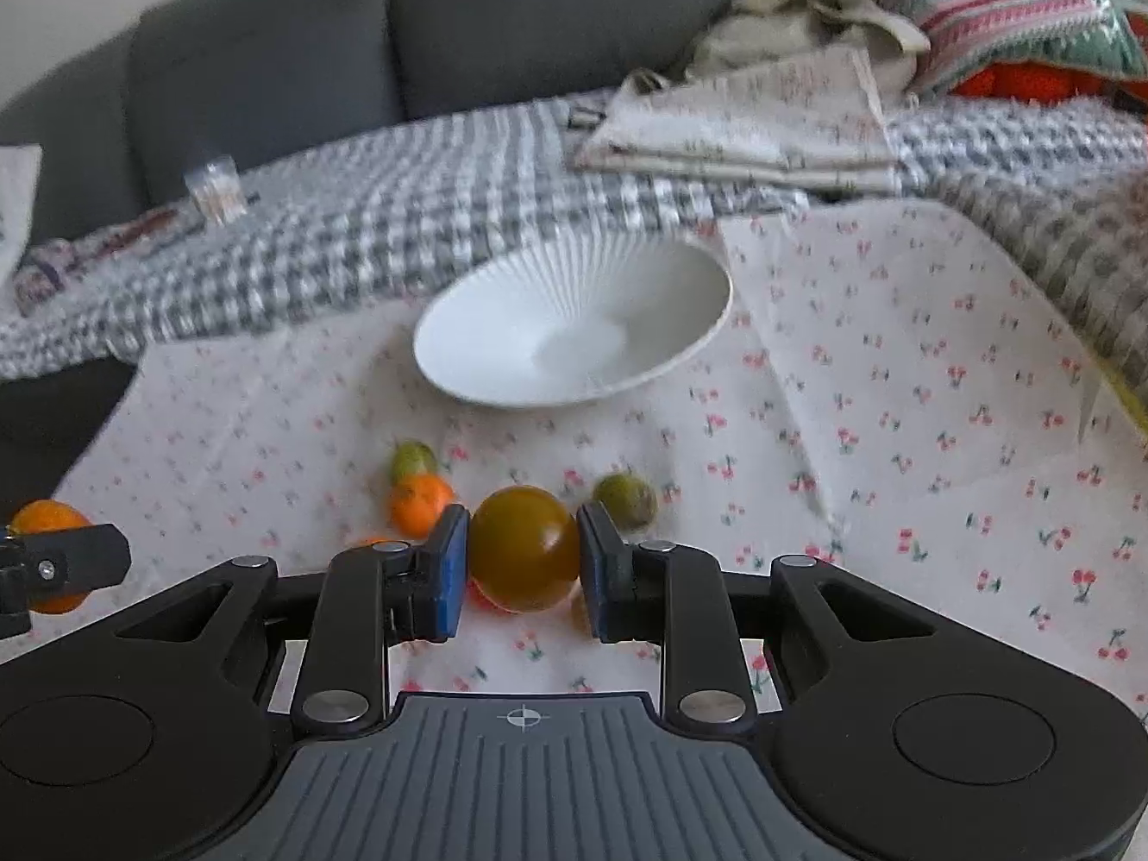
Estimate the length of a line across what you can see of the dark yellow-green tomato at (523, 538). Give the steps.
Physical span ≈ 2.7 cm
Endpoints: (523, 486), (523, 612)
Span in the image = 612 - 486 = 126 px
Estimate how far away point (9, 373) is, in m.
0.683
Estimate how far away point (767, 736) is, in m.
0.052
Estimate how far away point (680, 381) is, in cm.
39.2
